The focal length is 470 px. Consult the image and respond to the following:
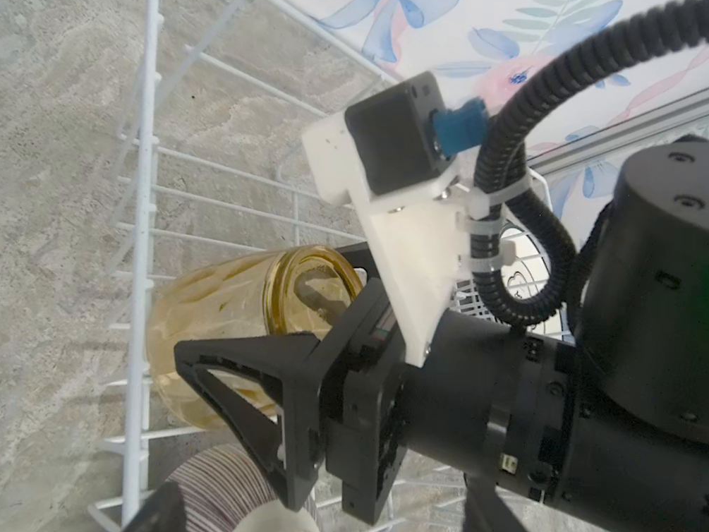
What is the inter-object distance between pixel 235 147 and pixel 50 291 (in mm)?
163

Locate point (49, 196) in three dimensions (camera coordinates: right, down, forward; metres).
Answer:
(-0.166, -0.035, 0.244)

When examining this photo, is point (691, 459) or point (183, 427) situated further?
point (183, 427)

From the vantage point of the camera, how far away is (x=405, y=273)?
164 mm

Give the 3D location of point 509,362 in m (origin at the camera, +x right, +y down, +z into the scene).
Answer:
(0.055, 0.032, 0.179)

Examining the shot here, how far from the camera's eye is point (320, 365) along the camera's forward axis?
0.165m

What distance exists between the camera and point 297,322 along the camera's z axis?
209 mm

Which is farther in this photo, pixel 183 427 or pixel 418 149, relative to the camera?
pixel 183 427

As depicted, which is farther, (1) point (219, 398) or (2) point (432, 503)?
(2) point (432, 503)

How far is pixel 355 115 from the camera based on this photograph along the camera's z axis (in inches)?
6.10

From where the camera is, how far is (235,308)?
213 millimetres

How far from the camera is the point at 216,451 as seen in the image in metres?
0.254

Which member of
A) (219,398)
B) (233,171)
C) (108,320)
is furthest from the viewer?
(233,171)

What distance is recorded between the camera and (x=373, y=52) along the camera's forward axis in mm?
558

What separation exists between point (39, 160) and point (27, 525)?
16.7 cm

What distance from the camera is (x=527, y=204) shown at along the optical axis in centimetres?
15.2

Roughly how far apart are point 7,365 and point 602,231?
254mm

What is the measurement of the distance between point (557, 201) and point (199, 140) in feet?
2.377

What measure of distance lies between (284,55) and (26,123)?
232mm

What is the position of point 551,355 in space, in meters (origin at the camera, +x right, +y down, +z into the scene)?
(0.071, 0.030, 0.180)

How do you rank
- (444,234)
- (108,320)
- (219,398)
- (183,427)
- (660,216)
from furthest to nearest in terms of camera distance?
(183,427) > (108,320) > (219,398) > (444,234) > (660,216)

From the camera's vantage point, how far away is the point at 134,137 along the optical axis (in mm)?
288

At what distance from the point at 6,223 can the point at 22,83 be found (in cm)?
7.6
